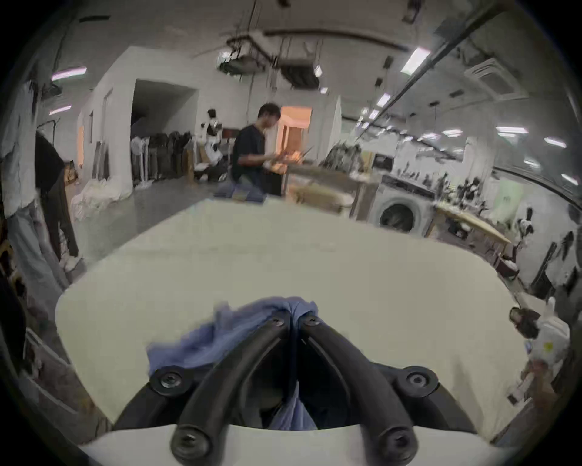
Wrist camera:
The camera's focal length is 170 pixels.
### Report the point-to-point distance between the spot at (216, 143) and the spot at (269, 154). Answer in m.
approx. 2.40 meters

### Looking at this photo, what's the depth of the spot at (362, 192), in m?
approx. 1.57 meters

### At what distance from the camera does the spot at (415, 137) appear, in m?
approx. 5.68 meters

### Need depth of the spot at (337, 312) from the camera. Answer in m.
approx. 0.39 meters

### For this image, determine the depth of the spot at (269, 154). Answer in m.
approx. 1.53 meters

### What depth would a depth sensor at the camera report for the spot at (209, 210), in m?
approx. 0.73 meters

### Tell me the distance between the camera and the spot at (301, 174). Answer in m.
approx. 1.60 meters

